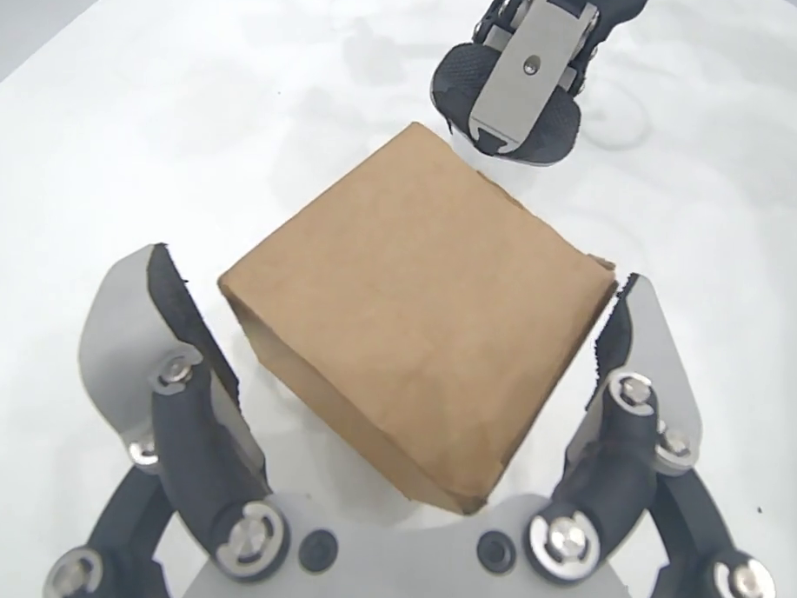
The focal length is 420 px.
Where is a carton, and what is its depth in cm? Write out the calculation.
Location: (412, 303)
Opposite edges: (290, 219), (543, 405)
Size in the image = sqrt((543 - 290)^2 + (405 - 219)^2) = 314 px
Real size: about 7.8 cm
Depth = focal length * real size / size in the image = 420 * 7.8 / 314 = 10.4 cm
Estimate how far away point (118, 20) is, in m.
0.240
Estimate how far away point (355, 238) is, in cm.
10.7
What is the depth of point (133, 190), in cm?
19.2
